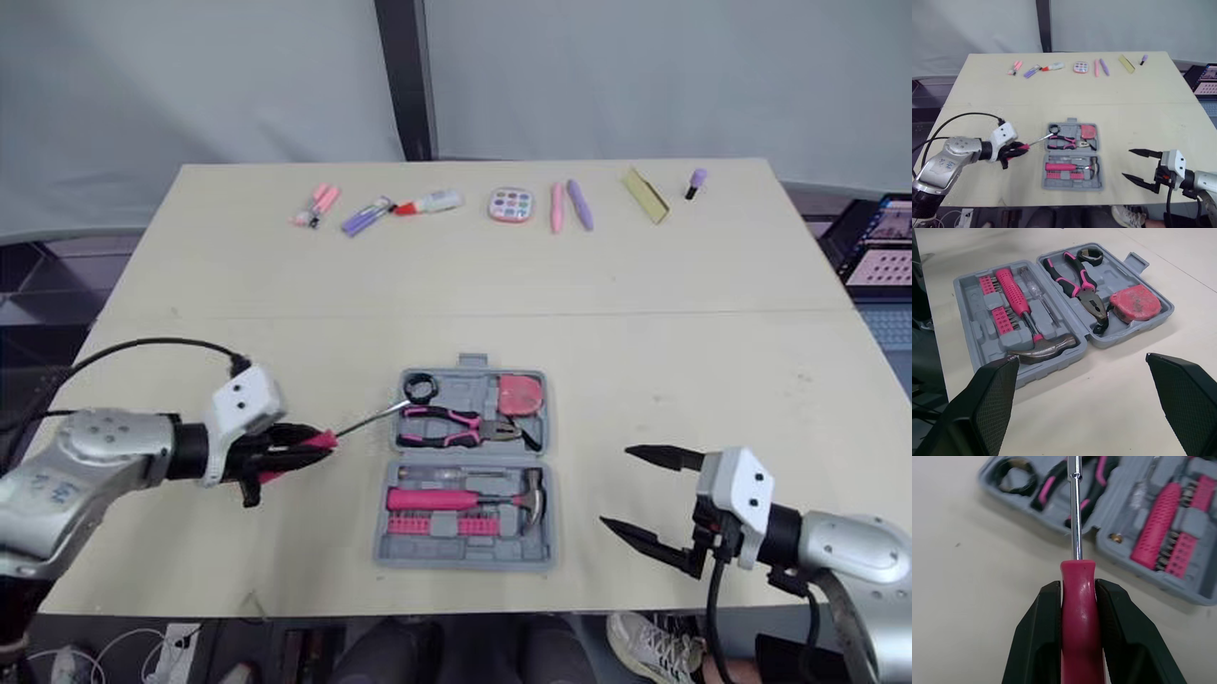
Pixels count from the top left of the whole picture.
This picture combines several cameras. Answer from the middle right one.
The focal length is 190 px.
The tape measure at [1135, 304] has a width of 5.9 cm.
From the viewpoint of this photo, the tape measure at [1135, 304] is 24.2 cm away.
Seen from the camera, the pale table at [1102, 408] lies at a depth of 18.1 cm.
